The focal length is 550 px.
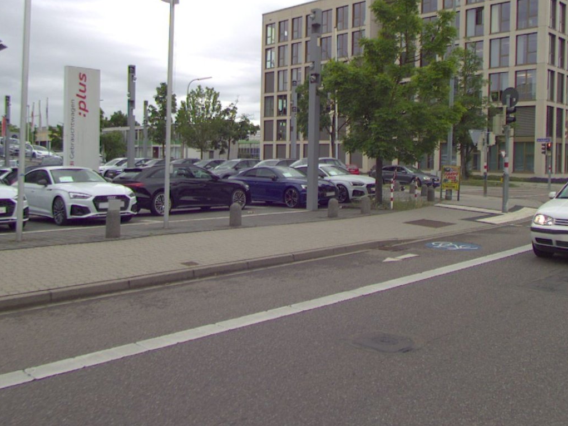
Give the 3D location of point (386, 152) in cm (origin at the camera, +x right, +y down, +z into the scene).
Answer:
(296, -171, 1639)

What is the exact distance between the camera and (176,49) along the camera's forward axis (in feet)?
36.7

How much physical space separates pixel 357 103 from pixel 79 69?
8.84 meters

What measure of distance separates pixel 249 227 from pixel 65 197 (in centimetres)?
428

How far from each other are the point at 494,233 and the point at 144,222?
7910mm

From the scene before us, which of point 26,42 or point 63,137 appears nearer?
point 26,42

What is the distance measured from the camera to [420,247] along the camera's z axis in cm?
1042

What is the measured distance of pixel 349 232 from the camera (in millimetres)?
11516

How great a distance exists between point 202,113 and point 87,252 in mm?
33468

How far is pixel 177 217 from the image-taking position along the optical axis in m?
14.6

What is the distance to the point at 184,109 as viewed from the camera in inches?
1597

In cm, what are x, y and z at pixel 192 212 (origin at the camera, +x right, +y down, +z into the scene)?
(-279, -2, 1672)

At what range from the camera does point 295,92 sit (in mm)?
31890

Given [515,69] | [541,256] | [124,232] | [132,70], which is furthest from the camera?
[515,69]

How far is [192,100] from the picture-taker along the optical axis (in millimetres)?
40224

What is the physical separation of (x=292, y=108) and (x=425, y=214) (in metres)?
17.8

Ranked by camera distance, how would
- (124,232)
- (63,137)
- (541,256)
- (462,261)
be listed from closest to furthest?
(462,261) < (541,256) < (124,232) < (63,137)

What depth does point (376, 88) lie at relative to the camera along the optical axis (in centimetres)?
1637

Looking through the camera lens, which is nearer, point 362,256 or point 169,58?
point 362,256

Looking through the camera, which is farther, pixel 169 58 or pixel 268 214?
pixel 268 214

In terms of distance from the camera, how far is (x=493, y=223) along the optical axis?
14.4 m

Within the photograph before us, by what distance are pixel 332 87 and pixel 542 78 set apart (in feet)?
154

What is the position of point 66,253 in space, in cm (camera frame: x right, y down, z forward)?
(-323, 58, 802)
